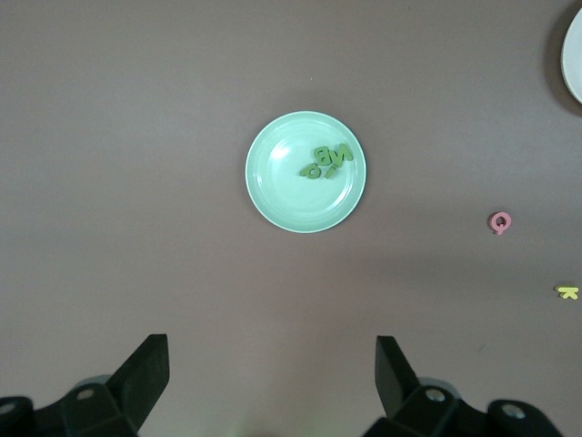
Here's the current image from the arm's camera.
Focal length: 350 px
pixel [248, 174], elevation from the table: 23 millimetres.
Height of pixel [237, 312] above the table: 0 millimetres.
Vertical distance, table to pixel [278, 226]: 27 millimetres.
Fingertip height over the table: 463 millimetres.
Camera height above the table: 614 millimetres.
